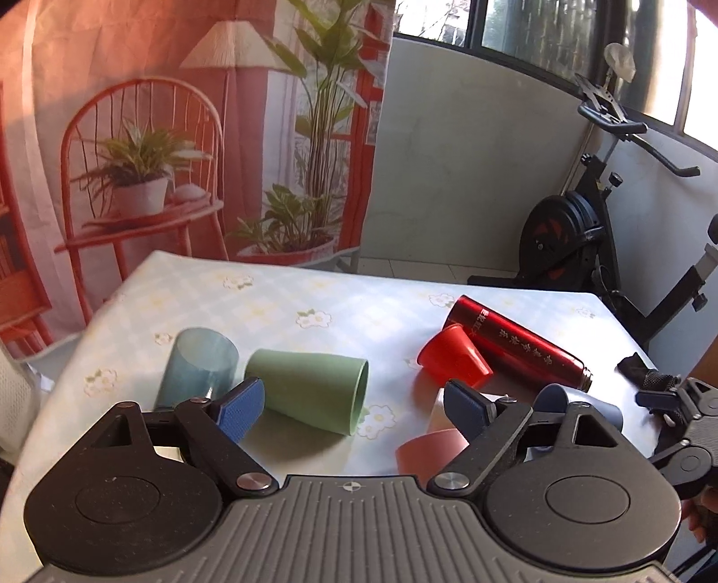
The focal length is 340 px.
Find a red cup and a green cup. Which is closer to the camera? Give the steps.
Red cup: at (449, 355), depth ≈ 33.6 cm
Green cup: at (317, 389), depth ≈ 26.9 cm
Compare the depths: 26.9 < 33.6
Answer: green cup
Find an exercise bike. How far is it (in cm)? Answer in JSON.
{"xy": [566, 247], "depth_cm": 106.5}
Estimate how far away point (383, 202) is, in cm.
137.7
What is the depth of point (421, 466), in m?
0.225
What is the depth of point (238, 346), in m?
0.373
